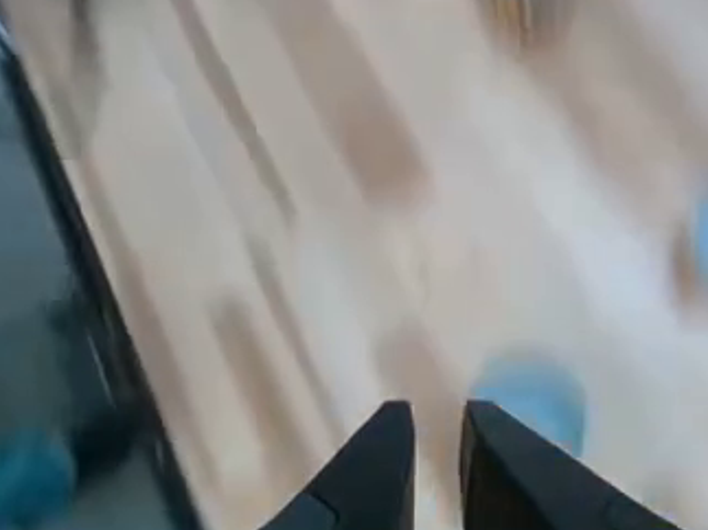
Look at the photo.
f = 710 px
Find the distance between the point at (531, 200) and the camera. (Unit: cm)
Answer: approx. 45.9 centimeters
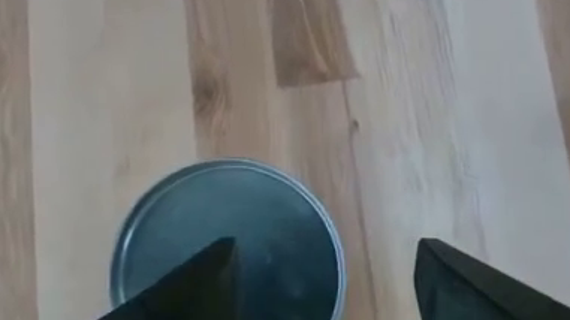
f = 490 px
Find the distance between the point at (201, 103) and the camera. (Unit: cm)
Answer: approx. 24.7 centimeters
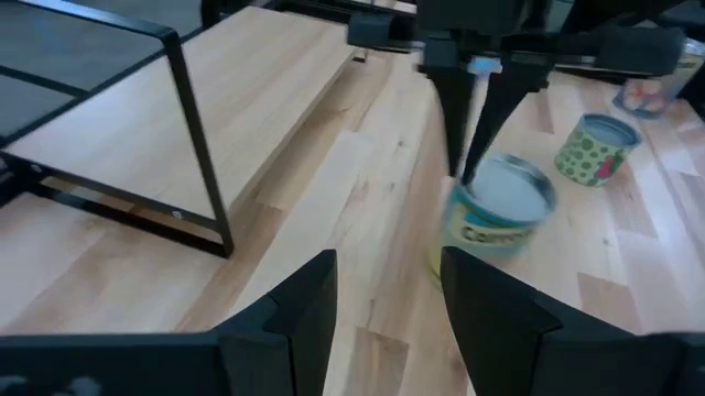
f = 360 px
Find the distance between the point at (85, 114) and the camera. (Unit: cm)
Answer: approx. 33.1 centimeters
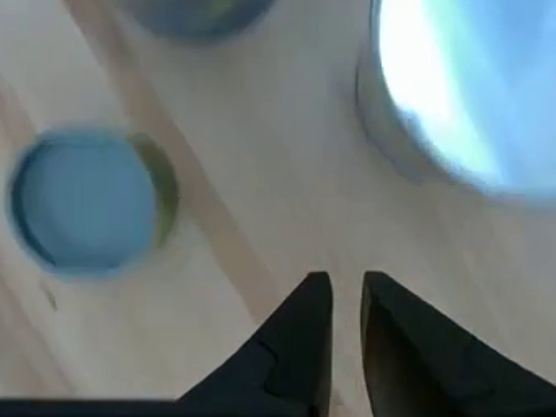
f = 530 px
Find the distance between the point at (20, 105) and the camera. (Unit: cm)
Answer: approx. 25.0 centimeters
